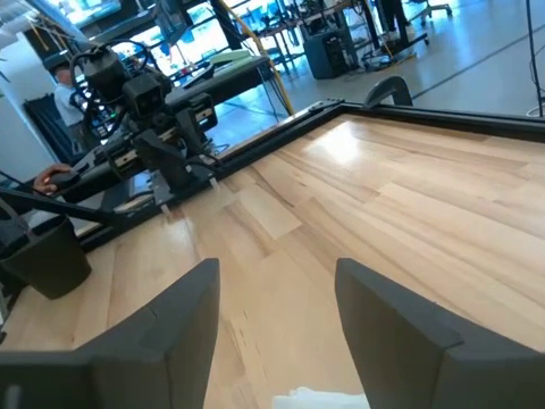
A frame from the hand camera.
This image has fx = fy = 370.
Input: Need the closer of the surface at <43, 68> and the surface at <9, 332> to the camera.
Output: the surface at <9, 332>
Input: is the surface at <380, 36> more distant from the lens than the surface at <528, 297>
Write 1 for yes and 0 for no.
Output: 1
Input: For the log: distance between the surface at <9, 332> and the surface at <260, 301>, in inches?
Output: about 16.9 in
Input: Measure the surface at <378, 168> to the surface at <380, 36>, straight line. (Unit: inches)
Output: about 200.1 in
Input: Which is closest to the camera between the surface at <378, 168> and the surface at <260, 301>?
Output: the surface at <260, 301>
